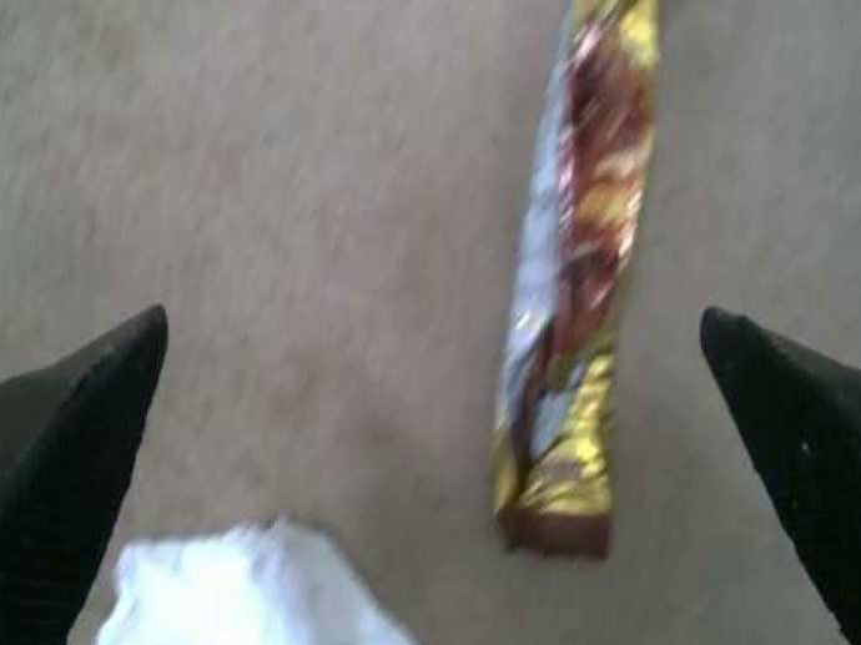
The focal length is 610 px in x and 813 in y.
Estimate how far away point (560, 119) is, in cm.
20.3
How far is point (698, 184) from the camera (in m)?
0.22
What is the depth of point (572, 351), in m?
0.20
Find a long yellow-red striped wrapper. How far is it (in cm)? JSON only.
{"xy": [579, 243], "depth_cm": 20.0}
